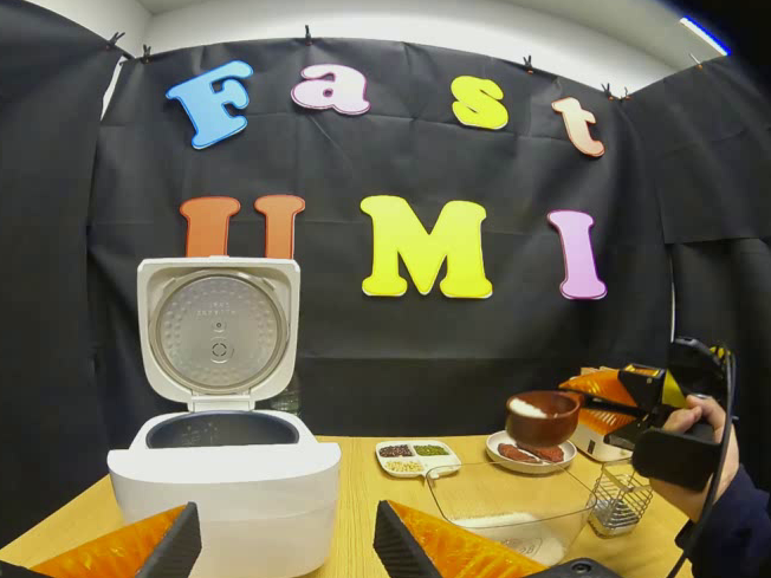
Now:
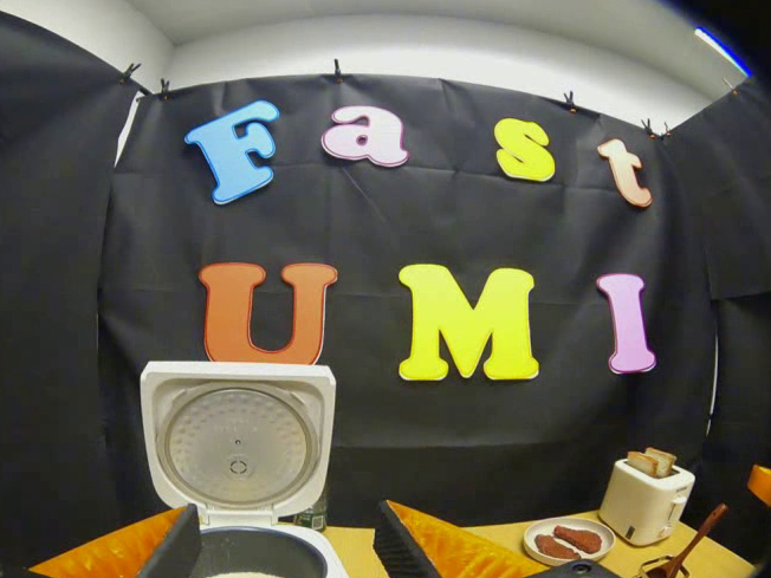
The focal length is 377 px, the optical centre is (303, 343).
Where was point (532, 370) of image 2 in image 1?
[486, 290]
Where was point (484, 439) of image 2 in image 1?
[443, 353]
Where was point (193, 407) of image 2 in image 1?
[181, 293]
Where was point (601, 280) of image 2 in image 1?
[551, 215]
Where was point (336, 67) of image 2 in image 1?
[306, 32]
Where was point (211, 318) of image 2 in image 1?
[191, 245]
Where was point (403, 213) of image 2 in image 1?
[365, 153]
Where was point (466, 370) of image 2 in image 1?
[424, 288]
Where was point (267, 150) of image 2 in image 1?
[242, 102]
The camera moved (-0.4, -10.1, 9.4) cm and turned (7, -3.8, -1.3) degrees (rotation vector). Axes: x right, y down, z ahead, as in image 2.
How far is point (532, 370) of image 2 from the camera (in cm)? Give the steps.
Same point in image 1: (486, 290)
Lens distortion: too large to triangulate
Depth by eye: about 74.3 cm
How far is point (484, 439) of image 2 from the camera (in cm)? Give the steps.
Same point in image 1: (443, 353)
Lens distortion: too large to triangulate
Depth by eye: about 75.3 cm
